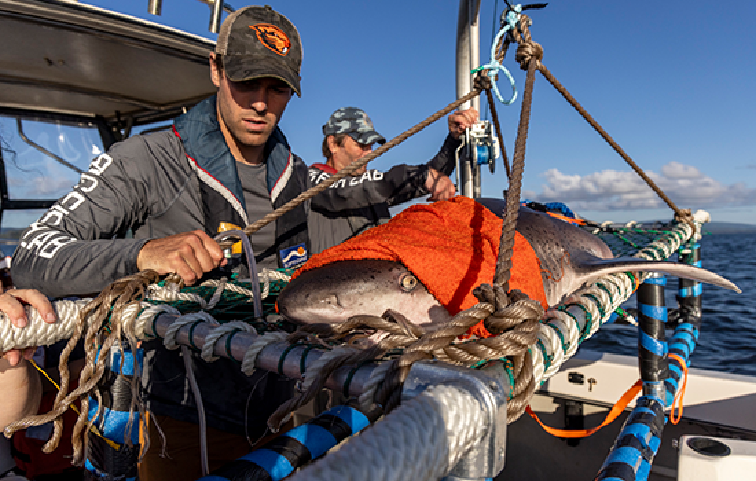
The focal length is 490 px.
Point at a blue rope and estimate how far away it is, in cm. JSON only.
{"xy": [498, 65], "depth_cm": 134.3}
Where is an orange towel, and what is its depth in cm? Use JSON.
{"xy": [446, 252], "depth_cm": 102.8}
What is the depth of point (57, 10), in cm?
179.1
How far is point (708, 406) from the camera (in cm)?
178.0
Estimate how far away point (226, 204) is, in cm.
156.7
